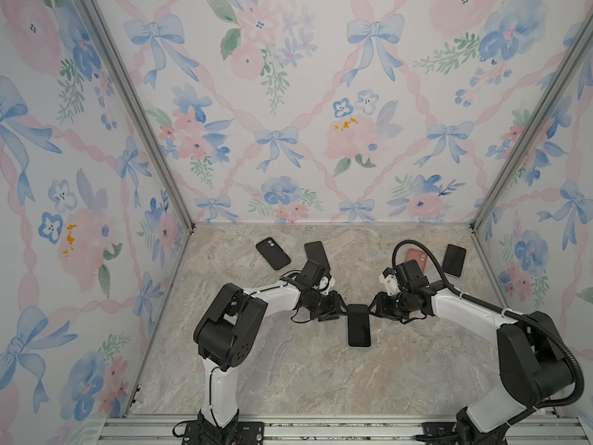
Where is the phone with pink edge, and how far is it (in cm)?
(311, 249), 115.6 cm
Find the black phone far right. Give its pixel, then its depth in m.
(452, 262), 1.115 m
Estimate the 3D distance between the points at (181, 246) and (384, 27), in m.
1.01
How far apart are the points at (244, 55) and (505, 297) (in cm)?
114.2
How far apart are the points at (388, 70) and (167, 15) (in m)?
0.58
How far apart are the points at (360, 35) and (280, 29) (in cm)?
20.7
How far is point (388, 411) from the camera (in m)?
0.80
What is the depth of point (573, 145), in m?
0.81
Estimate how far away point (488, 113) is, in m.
0.92
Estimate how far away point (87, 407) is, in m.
0.71
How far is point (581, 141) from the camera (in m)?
0.80
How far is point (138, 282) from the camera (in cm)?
92.1
